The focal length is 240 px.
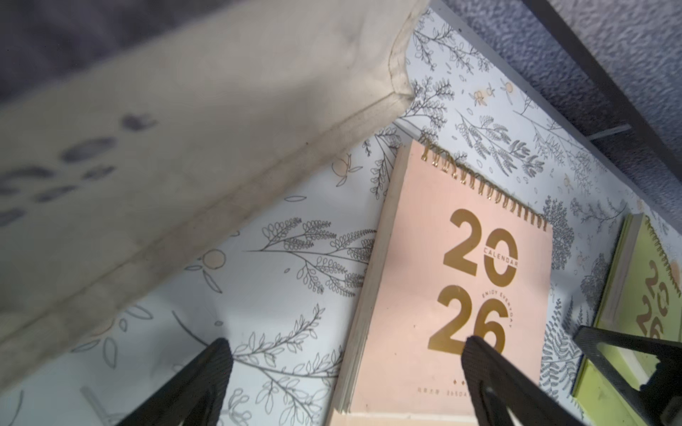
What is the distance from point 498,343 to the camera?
157mm

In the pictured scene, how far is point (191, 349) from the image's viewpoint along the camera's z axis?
9.8 centimetres

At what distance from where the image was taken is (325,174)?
0.128 metres

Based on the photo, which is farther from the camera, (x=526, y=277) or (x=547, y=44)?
(x=547, y=44)

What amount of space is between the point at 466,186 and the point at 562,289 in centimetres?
15.8

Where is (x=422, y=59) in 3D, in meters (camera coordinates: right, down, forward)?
(0.053, -0.097, 0.163)

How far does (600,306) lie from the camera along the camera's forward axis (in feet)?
0.780

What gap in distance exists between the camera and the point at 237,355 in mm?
105

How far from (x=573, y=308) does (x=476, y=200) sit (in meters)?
0.170

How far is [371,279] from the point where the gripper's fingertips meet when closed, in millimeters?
39

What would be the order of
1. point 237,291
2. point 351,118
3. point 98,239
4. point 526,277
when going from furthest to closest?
1. point 526,277
2. point 351,118
3. point 237,291
4. point 98,239

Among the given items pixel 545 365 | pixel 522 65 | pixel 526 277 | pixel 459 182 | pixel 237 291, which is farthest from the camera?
pixel 522 65

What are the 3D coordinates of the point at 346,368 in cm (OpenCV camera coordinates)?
(0.1, 7.3, 11.8)

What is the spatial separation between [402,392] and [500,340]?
81mm

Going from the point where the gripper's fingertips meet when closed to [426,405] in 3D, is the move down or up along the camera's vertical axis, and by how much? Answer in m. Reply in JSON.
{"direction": "down", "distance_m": 0.049}

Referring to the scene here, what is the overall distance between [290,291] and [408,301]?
0.206ft

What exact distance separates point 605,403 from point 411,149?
307mm

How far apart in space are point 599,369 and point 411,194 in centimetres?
22.0

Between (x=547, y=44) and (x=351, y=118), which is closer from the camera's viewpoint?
(x=351, y=118)

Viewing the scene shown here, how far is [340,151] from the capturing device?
0.410 feet

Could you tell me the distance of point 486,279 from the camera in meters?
0.156

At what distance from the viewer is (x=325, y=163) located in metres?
0.122

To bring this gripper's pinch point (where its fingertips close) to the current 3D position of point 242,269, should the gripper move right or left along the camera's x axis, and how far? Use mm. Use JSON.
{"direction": "left", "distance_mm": 46}

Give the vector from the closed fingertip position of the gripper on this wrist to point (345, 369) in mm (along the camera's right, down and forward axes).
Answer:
(0, 23, 23)

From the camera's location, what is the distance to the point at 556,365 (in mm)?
205

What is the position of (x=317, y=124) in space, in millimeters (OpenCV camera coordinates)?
(-14, -40, 119)

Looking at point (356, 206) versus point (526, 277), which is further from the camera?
point (526, 277)
